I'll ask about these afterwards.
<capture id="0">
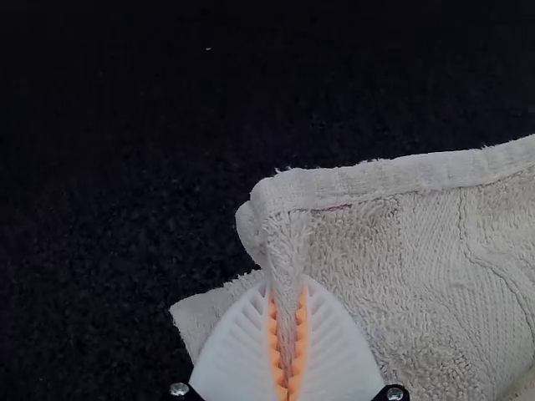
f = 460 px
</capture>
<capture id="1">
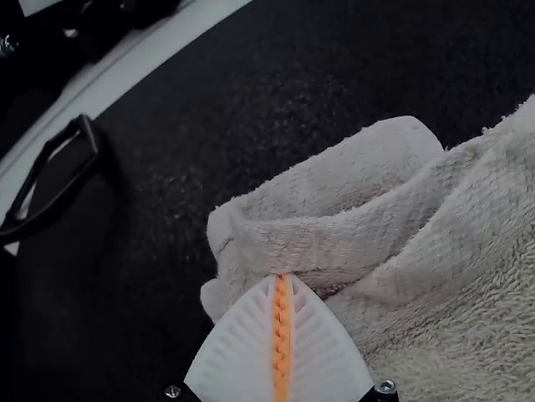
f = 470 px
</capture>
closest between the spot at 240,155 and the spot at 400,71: The spot at 400,71.
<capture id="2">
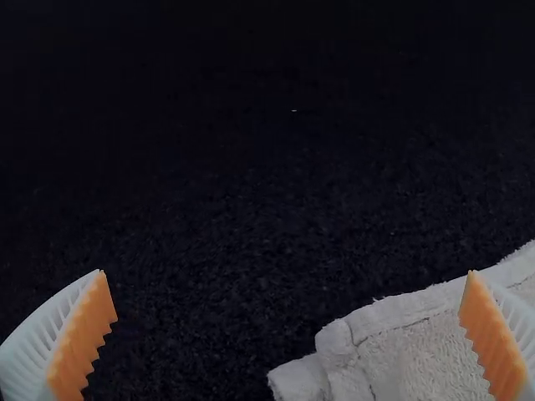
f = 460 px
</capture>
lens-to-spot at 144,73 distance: 10.3 inches.
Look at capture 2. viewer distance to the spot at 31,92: 10.4 inches.
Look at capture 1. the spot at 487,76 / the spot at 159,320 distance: 6.9 inches.
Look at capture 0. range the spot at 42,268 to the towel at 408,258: 5.6 inches.
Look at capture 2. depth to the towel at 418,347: 5.5 inches.
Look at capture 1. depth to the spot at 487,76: 6.4 inches.
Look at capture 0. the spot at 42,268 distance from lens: 6.4 inches.
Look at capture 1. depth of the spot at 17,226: 9.8 inches.
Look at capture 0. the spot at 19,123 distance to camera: 7.8 inches.
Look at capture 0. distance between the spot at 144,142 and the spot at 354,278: 4.3 inches.
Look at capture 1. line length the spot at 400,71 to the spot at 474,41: 1.6 inches.
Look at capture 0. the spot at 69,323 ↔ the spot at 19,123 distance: 4.5 inches.
